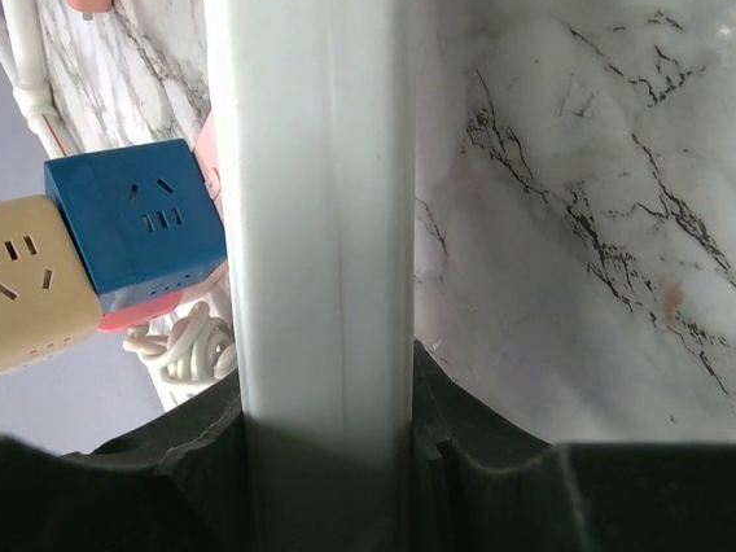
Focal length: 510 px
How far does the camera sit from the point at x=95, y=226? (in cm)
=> 20.8 centimetres
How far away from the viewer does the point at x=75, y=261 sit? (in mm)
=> 202 millimetres
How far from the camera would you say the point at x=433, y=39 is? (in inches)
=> 5.7 inches
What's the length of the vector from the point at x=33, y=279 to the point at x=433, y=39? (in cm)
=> 16.9 centimetres
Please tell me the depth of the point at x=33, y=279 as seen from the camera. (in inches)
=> 7.6 inches
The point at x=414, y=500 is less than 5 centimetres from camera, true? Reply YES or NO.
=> NO
